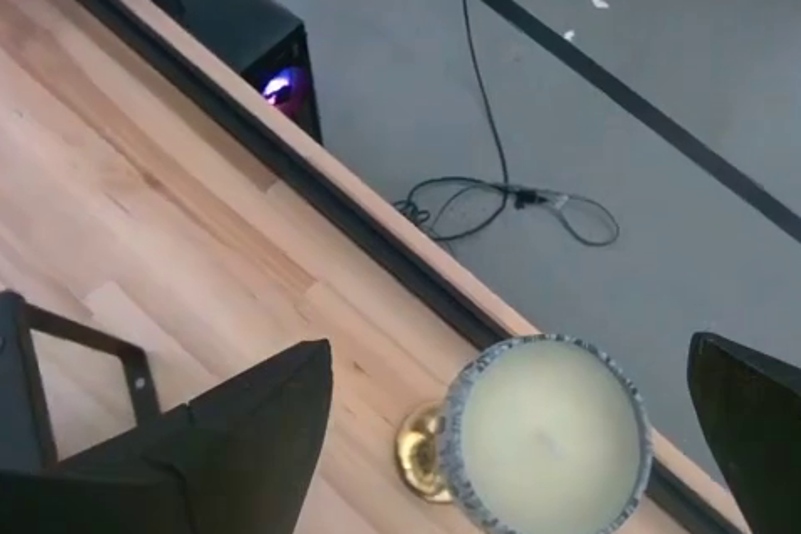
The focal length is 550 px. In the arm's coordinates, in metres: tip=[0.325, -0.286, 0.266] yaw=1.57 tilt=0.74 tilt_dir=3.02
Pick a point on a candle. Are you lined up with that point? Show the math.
Candle: pixel (544, 450)
Where the gripper would land, going straight down: (480, 393)
Offset right in the picture ≈ 0.019 m
Offset up in the picture ≈ -0.015 m
Picture right, in the arm's axes = (cos(yaw), sin(yaw)) = (cos(1.57), sin(1.57)) = (0.001, 1.000)
Picture up, in the arm's axes = (-sin(yaw), cos(yaw)) = (-1.000, 0.001)
Move = offset right × picture right + offset up × picture up = 0.019 × (0.001, 1.000) + (-0.015) × (-1.000, 0.001) = (0.015, 0.019) m
New position = tip + move = (0.325, -0.286) + (0.015, 0.019) = (0.340, -0.267) m
Length of the move = √(0.015² + 0.019²) = 0.024 m
Lined up (within 0.02 m)? 0.024 ≥ 0.02, so no
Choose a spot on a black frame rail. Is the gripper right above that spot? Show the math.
Black frame rail: pixel (679, 501)
Where the gripper would land, going straight down: (480, 393)
Offset right in the picture ≈ 0.166 m
Offset up in the picture ≈ -0.036 m
Picture right, in the arm's axes = (cos(yaw), sin(yaw)) = (cos(1.57), sin(1.57)) = (0.001, 1.000)
Picture up, in the arm's axes = (-sin(yaw), cos(yaw)) = (-1.000, 0.001)
Move = offset right × picture right + offset up × picture up = 0.166 × (0.001, 1.000) + (-0.036) × (-1.000, 0.001) = (0.036, 0.166) m
New position = tip + move = (0.325, -0.286) + (0.036, 0.166) = (0.361, -0.120) m
Length of the move = √(0.036² + 0.166²) = 0.170 m
Lined up (within 0.02 m)? 0.170 ≥ 0.02, so no
